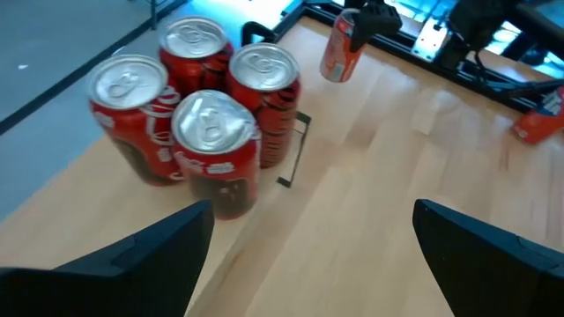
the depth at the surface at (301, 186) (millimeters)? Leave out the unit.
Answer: 479
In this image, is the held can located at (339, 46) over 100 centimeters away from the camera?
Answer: No
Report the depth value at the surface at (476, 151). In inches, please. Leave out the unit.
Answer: 22.0
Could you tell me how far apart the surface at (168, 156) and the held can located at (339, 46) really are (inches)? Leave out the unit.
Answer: 14.7
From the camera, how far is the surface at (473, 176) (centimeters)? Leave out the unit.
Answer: 52.7
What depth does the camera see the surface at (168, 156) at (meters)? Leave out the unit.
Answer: 0.243
